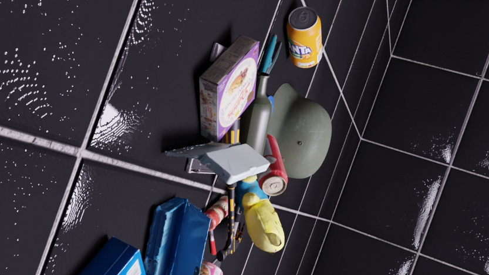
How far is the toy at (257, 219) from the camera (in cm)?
128.0
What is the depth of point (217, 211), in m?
1.166
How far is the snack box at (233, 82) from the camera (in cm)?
99.4
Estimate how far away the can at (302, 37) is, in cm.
128.4
